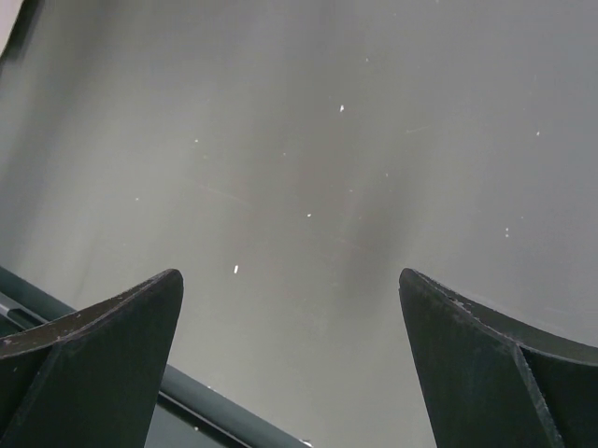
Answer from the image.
Depth estimate for the spot at (239, 41), please. Report lengths in cm. Roughly 38.6 centimetres from the viewpoint.
Is the spot at (420, 202) farther from the camera than the spot at (117, 347), or is it the other way around? The spot at (420, 202) lies farther out.
distance from the spot at (238, 77) to the spot at (420, 202)? Report lengths in cm. Close to 22.6 centimetres.
Tell me the distance from the viewpoint to the spot at (311, 323). Report lengths in cm. Somewhere near 33.6 centimetres.
Say the depth of the spot at (238, 77). Report lengths in cm. That's 38.2 centimetres.
Estimate how far from the lens the spot at (234, 35) is. Report lengths in cm. Around 38.9 centimetres.
Estimate the camera's range to the spot at (179, 251). Report lengths in cm. Maybe 38.0 centimetres.
